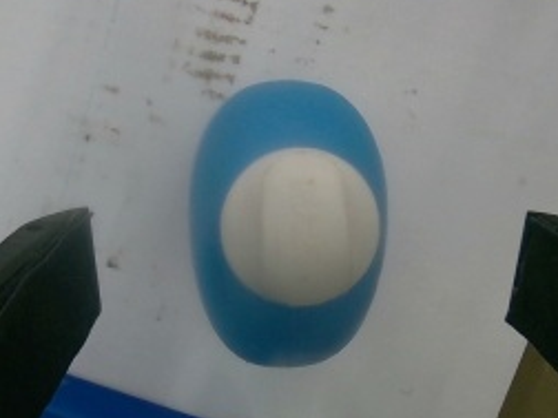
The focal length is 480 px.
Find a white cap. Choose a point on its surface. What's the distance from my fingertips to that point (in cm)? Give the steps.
Where the fingertips would meet: pixel (296, 229), depth ≈ 11.4 cm
White cap: pixel (300, 224), depth ≈ 9.0 cm
Ahead = object depth - fingertip depth = 9.0 - 11.4 = -2.4 cm
Right of the fingertips ≈ -0.1 cm
Down from the fingertips ≈ -0.2 cm
Distance = √(ahead² + right² + down²) = √((-2.4)² + (-0.1)² + (-0.2)²) = 2.4 cm
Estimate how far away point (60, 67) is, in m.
0.277
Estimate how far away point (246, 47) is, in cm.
27.7
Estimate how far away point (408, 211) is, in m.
0.287
